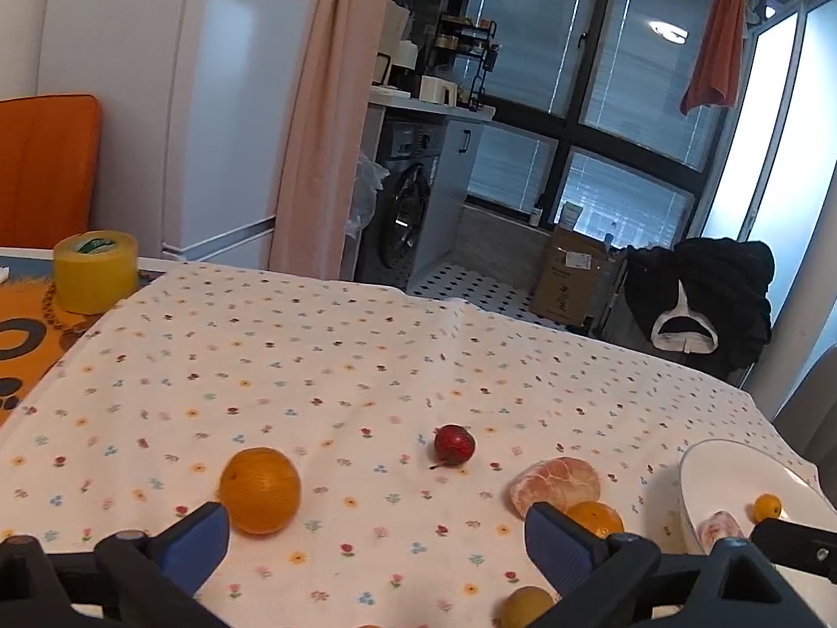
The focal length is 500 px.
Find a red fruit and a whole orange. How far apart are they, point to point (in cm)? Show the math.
Red fruit: pixel (453, 445), depth ≈ 29.9 cm
Whole orange: pixel (258, 481), depth ≈ 22.3 cm
Offset across the image ≈ 10.0 cm
Depth offset = 29.9 - 22.3 = 7.6 cm
Total distance = √(offset across the image² + depth offset²) = √(10.0² + 7.6²) = 12.6 cm
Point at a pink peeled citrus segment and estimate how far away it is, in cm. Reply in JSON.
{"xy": [562, 481], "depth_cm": 29.0}
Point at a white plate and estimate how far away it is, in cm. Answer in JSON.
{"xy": [723, 475], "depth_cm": 31.7}
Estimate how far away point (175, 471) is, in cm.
25.7
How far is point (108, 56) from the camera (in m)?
0.71
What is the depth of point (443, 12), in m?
2.18
